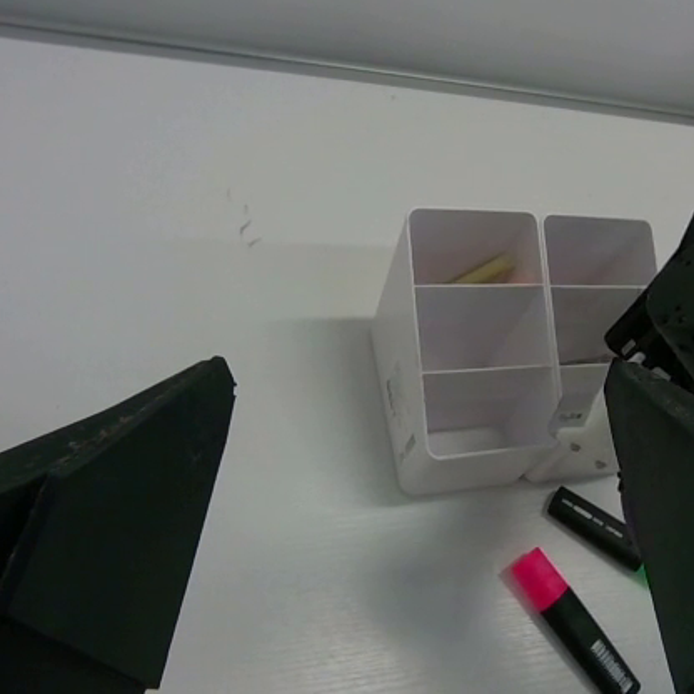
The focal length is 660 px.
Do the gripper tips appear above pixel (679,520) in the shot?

Yes.

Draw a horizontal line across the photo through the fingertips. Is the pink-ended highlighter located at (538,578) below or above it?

The pink-ended highlighter located at (538,578) appears below the fingertips in the photo.

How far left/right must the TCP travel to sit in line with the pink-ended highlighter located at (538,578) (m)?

Roughly 0.066 m right.

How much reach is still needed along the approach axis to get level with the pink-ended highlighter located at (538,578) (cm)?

4.8 cm ahead.

